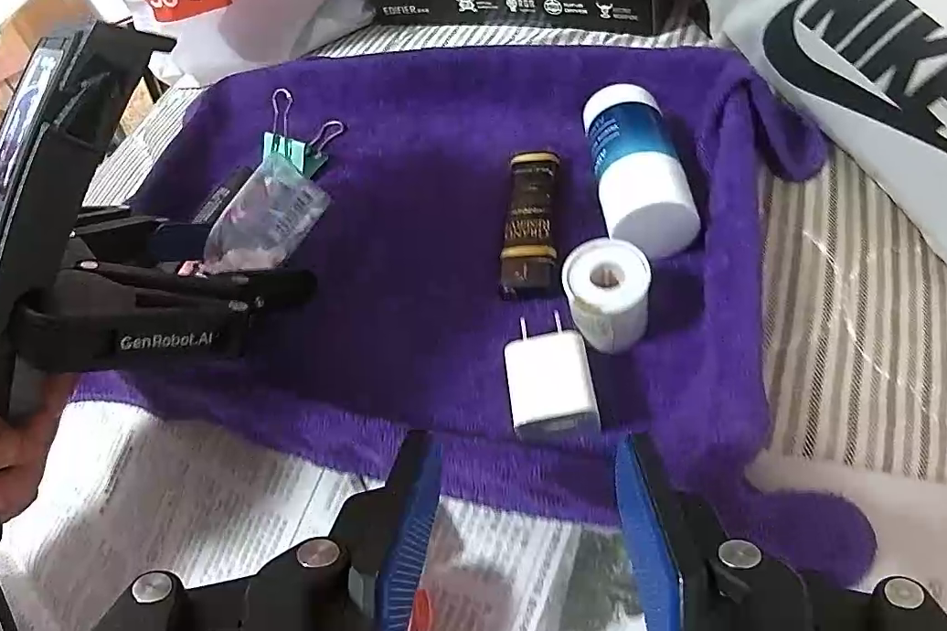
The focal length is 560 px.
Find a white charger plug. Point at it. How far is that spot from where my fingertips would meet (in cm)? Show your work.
Where the fingertips would meet: pixel (533, 459), depth ≈ 12.9 cm
White charger plug: pixel (552, 386), depth ≈ 17.3 cm
Ahead = object depth - fingertip depth = 17.3 - 12.9 = 4.4 cm
Right of the fingertips ≈ 0.6 cm
Down from the fingertips ≈ -1.1 cm
Distance = sqrt(ahead^2 + right^2 + down^2) = sqrt(4.4^2 + 0.6^2 + (-1.1)^2) = 4.6 cm
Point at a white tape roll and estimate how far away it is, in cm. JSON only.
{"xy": [605, 289], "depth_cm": 19.5}
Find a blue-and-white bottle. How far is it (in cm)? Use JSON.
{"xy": [641, 167], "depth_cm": 20.4}
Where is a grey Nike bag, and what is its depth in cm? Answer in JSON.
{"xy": [927, 47], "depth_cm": 15.3}
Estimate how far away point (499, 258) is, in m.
0.237
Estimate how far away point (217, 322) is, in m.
0.175
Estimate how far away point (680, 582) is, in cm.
7.2
